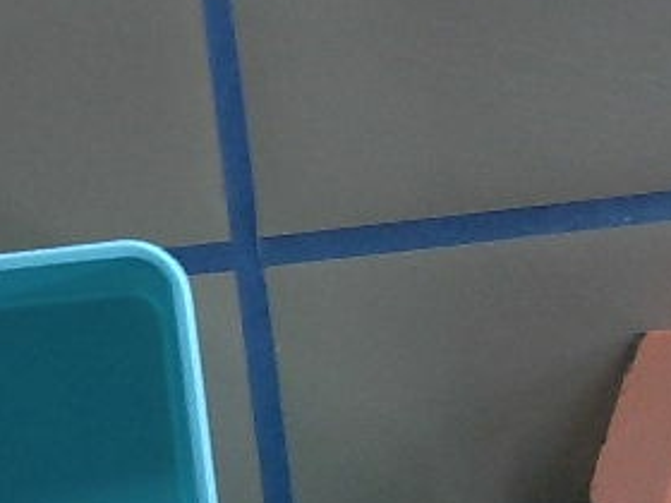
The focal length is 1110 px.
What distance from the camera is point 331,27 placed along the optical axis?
1.251 ft

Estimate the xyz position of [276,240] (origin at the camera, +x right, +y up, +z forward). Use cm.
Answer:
(-2.0, 0.4, 37.5)

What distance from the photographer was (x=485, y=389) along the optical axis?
38.0 centimetres

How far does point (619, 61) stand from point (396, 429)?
143mm

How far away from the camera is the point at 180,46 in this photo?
1.230ft

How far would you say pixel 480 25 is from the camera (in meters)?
0.387

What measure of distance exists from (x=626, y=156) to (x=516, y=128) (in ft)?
0.124

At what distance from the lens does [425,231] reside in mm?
381

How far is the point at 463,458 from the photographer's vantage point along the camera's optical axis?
378 mm

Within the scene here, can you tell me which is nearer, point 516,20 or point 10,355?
point 10,355

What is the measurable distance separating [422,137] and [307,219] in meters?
0.047

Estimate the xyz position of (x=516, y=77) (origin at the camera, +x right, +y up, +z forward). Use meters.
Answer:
(0.059, 0.057, 0.387)

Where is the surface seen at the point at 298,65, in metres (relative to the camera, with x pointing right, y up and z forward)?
(-0.013, 0.061, 0.379)

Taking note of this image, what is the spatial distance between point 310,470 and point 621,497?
9.8 cm

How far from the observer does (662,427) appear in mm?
344

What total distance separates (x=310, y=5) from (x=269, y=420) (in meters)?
0.139

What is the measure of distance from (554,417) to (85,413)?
6.18 inches

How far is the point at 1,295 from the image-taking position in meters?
0.332

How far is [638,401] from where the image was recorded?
0.367 metres
